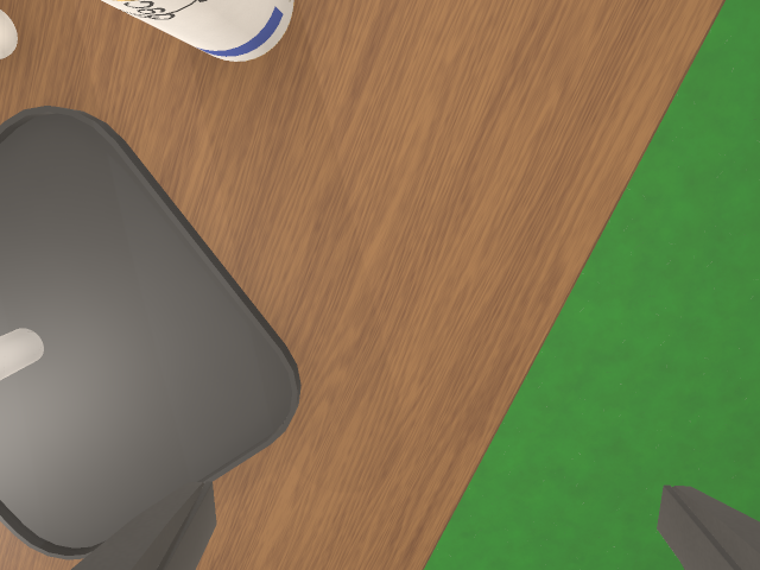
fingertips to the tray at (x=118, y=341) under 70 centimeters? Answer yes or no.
Yes
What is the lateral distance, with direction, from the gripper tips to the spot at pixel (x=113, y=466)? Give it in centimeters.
left by 20.3
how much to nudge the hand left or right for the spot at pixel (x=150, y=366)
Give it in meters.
left by 0.167
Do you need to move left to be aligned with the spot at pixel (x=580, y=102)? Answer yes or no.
No
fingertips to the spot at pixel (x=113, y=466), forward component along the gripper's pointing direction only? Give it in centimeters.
21.3
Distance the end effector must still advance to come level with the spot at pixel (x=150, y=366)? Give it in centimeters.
21.2
